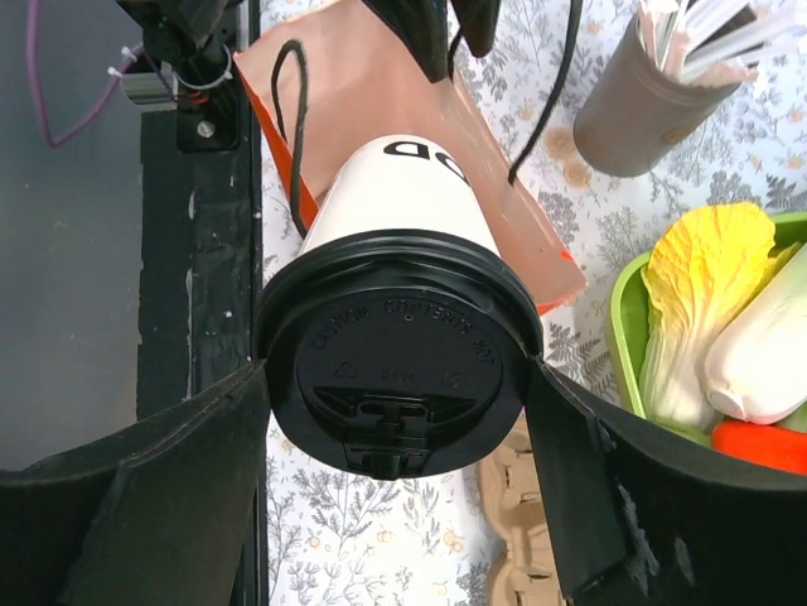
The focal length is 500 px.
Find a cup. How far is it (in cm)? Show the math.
Pixel: (637, 114)
Opposite edges: (598, 81), (684, 138)
Size in the image = sqrt((684 - 598)^2 + (138 - 81)^2) = 103 px
True size: about 9.8 cm
Distance from the camera = focal length * true size / size in the image = 500 * 9.8 / 103 = 47.6 cm
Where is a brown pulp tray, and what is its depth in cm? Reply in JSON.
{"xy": [522, 580], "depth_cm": 44.2}
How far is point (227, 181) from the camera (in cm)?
55.0
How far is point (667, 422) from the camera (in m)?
0.425
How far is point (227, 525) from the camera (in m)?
0.108
